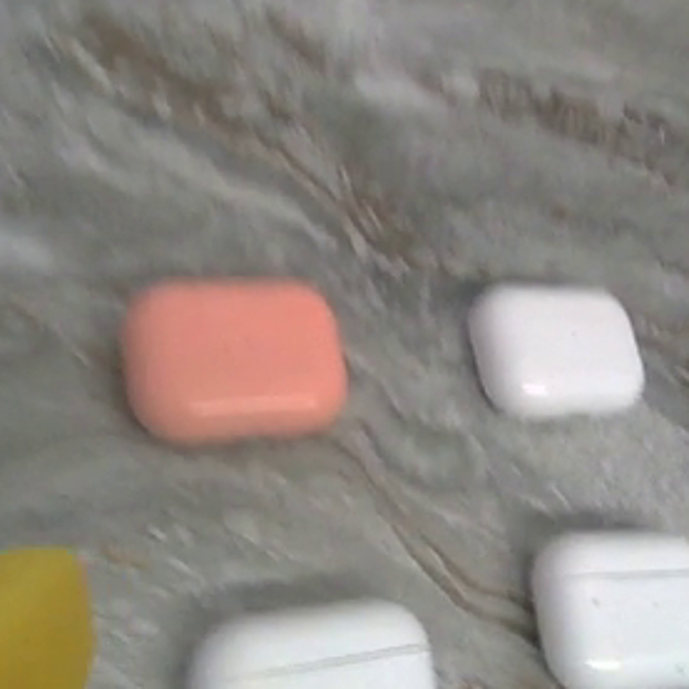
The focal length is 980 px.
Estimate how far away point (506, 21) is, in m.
0.424
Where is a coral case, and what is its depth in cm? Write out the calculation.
Location: (235, 356)
Opposite edges: (122, 368), (340, 349)
Apparent size = sqrt((340 - 122)^2 + (368 - 349)^2) = 219 px
Real size ≈ 5.8 cm
Depth = focal length * real size / apparent size = 980 * 5.8 / 219 = 26.0 cm
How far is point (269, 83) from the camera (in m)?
0.343
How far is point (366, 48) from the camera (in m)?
0.375
